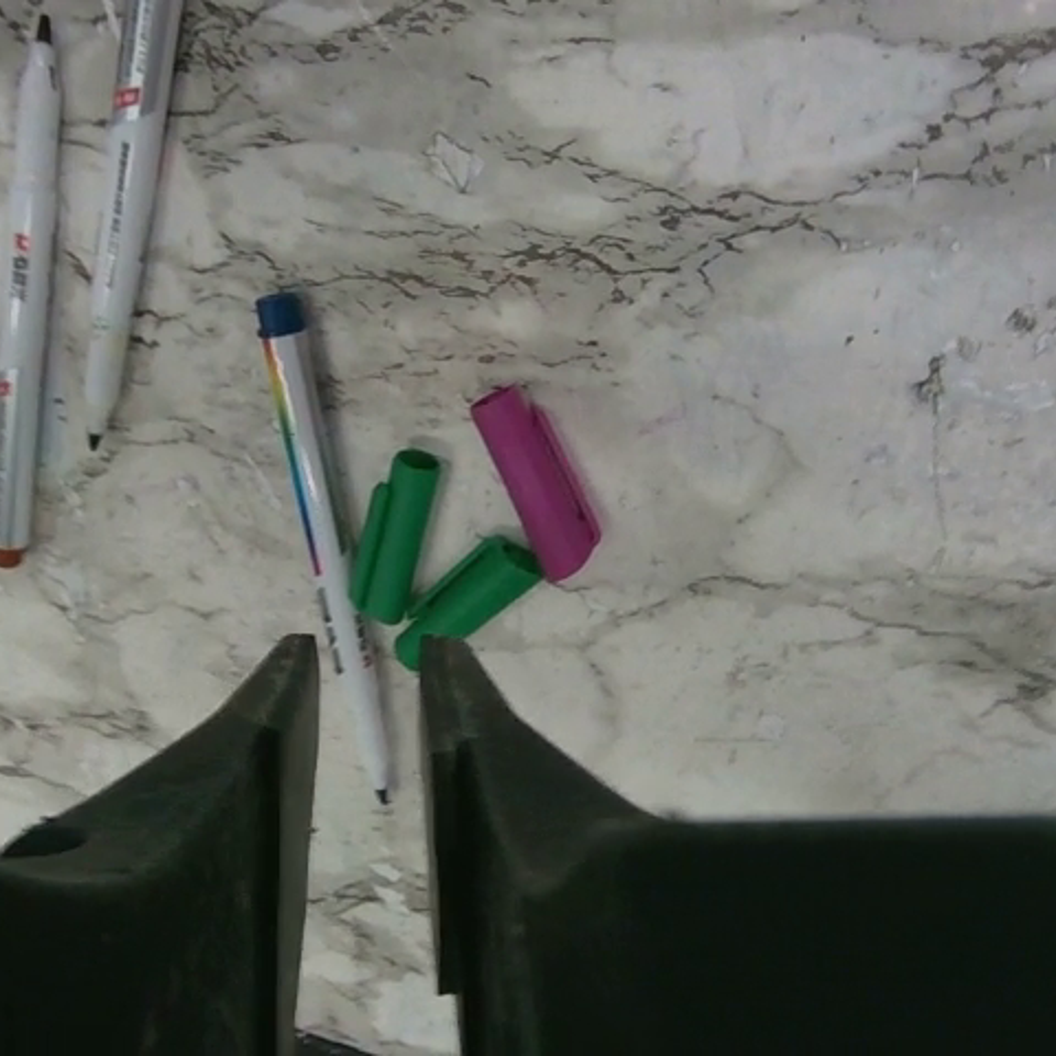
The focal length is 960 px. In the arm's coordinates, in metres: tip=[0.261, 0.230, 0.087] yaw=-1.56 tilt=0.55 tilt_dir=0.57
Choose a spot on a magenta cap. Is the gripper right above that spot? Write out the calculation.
Magenta cap: at (515, 427)
Spot straight below the gripper: (483, 491)
Gap right in the picture: about 0.009 m
Gap up in the picture: about 0.018 m
Picture right, in the arm's axes = (cos(yaw), sin(yaw)) = (cos(-1.56), sin(-1.56)) = (0.011, -1.000)
Picture up, in the arm's axes = (-sin(yaw), cos(yaw)) = (1.000, 0.011)
Move = gap right * picture right + gap up * picture up = 0.009 * (0.011, -1.000) + 0.018 * (1.000, 0.011) = (0.018, -0.009) m
Target = tip + move = (0.261, 0.230) + (0.018, -0.009) = (0.279, 0.221) m
Distance to move = sqrt(0.018^2 + (-0.009)^2) = 0.02012 m
Lined up (within 0.02 m)? 0.02012 >= 0.02, so no
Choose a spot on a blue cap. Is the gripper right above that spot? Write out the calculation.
Blue cap: at (282, 309)
Spot straight below the gripper: (483, 491)
Gap right in the picture: about -0.042 m
Gap up in the picture: about 0.040 m
Picture right, in the arm's axes = (cos(yaw), sin(yaw)) = (cos(-1.56), sin(-1.56)) = (0.011, -1.000)
Picture up, in the arm's axes = (-sin(yaw), cos(yaw)) = (1.000, 0.011)
Move = gap right * picture right + gap up * picture up = -0.042 * (0.011, -1.000) + 0.040 * (1.000, 0.011) = (0.040, 0.042) m
Target = tip + move = (0.261, 0.230) + (0.040, 0.042) = (0.301, 0.272) m
Distance to move = sqrt(0.040^2 + 0.042^2) = 0.058 m
Lined up (within 0.02 m)? 0.058 >= 0.02, so no
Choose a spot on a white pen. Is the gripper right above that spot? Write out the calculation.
White pen: at (36, 119)
Spot straight below the gripper: (483, 491)
Gap right in the picture: about -0.094 m
Gap up in the picture: about 0.077 m
Picture right, in the arm's axes = (cos(yaw), sin(yaw)) = (cos(-1.56), sin(-1.56)) = (0.011, -1.000)
Picture up, in the arm's axes = (-sin(yaw), cos(yaw)) = (1.000, 0.011)
Move = gap right * picture right + gap up * picture up = -0.094 * (0.011, -1.000) + 0.077 * (1.000, 0.011) = (0.076, 0.095) m
Target = tip + move = (0.261, 0.230) + (0.076, 0.095) = (0.337, 0.325) m
Distance to move = sqrt(0.076^2 + 0.095^2) = 0.122 m
Lined up (within 0.02 m)? 0.122 >= 0.02, so no
